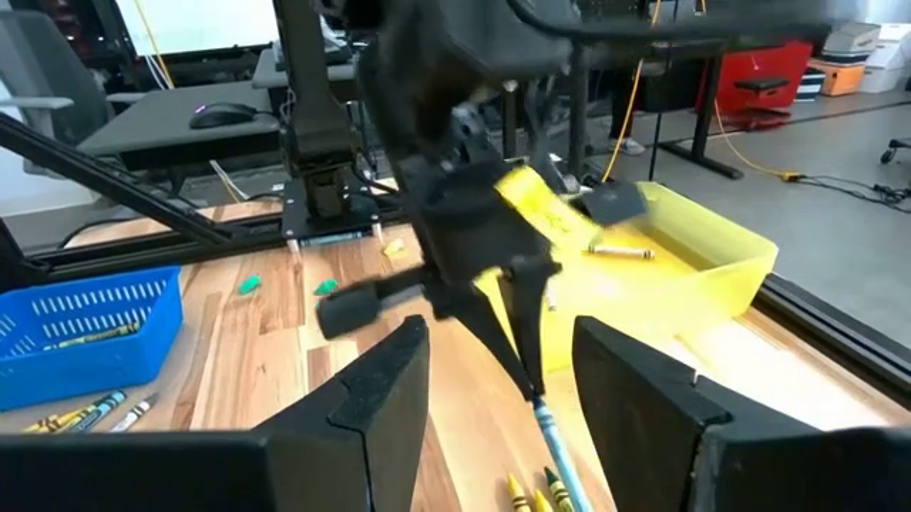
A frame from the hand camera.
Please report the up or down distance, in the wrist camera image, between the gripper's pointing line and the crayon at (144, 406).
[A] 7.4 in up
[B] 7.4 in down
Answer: B
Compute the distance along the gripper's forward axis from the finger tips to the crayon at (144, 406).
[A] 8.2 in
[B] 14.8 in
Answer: A
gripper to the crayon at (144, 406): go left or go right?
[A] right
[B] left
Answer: B
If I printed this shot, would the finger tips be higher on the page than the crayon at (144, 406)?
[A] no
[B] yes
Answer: B
